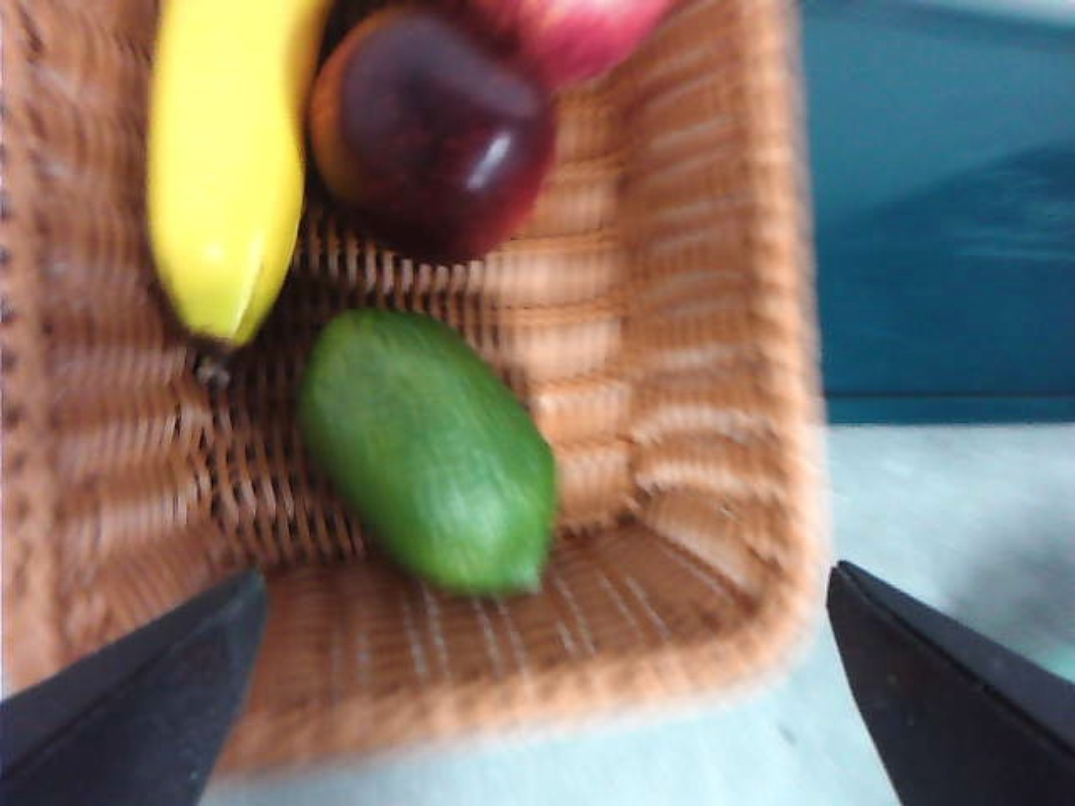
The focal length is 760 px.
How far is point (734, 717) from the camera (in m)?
0.28
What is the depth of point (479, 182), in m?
0.19
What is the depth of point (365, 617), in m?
0.21
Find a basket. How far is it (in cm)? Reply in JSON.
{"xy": [672, 422], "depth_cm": 23.8}
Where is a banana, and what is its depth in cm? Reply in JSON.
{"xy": [227, 151], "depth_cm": 19.2}
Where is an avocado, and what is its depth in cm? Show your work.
Location: (429, 450)
Endpoints: (320, 333), (541, 570)
Span in pixels = sqrt((541 - 320)^2 + (570 - 333)^2) = 324 px
Actual span ≈ 8.9 cm
Distance = focal length * actual span / span in pixels = 760 * 8.9 / 324 = 20.9 cm
